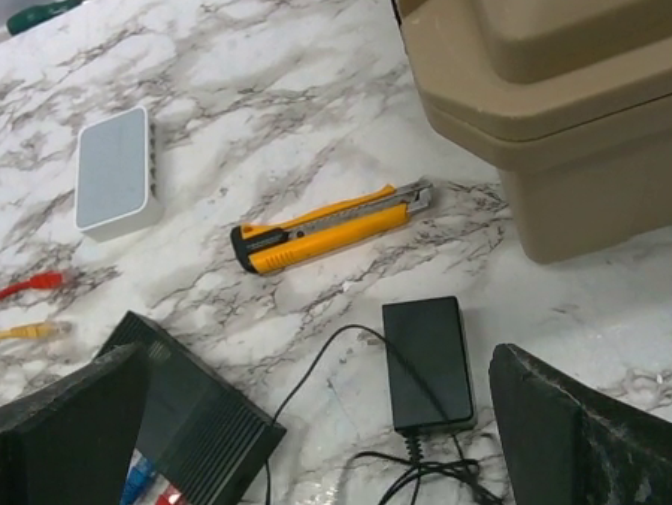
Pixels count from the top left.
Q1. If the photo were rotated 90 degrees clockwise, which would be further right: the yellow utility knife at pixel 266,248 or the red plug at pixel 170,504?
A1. the yellow utility knife

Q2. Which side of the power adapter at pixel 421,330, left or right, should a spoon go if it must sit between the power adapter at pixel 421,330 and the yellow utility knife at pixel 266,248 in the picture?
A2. left

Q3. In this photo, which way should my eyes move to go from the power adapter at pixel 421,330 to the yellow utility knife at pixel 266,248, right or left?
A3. left

